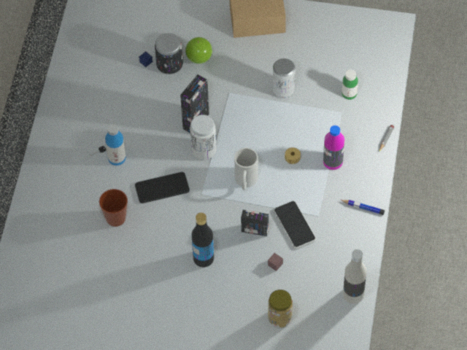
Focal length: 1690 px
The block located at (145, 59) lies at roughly 5.14 meters from the camera.
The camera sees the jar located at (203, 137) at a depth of 4.87 meters.
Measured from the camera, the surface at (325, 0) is 6.05 meters away.
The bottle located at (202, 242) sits 4.67 meters from the camera.
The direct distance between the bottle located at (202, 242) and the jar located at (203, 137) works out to 0.36 meters.
